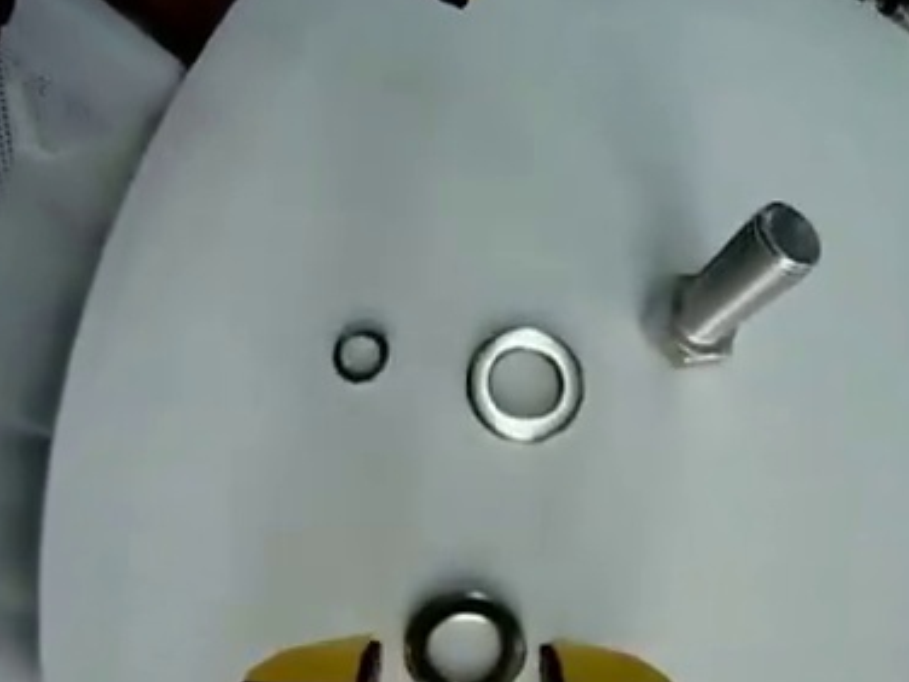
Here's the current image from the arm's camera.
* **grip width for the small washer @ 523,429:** 3.4 centimetres
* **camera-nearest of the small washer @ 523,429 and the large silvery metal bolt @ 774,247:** the large silvery metal bolt
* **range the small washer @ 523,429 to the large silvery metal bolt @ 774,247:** 8.5 centimetres
